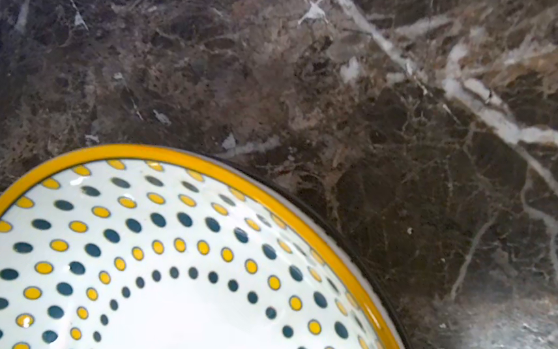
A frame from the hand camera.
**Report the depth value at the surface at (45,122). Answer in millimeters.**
253 mm

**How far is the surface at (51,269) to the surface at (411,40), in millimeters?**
171 mm

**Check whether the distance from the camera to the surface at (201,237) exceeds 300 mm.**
no

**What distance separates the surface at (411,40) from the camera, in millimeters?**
166 mm

